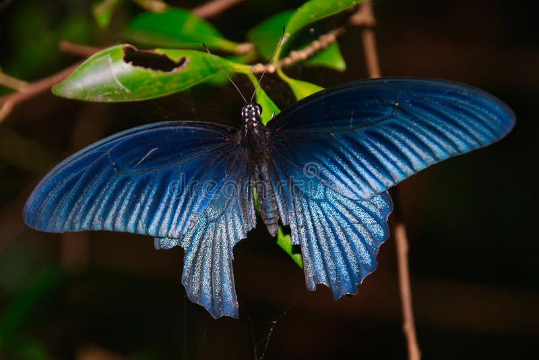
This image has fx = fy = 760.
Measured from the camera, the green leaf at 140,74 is 20.4 centimetres away.
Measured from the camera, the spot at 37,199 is 18.9 centimetres away.
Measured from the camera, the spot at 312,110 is 19.6 centimetres away.
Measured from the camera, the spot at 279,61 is 22.0 centimetres away.
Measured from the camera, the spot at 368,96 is 18.8 centimetres away.
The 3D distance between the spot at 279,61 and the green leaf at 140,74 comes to 4.1 centimetres.
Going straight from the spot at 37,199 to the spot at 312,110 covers 7.3 centimetres.
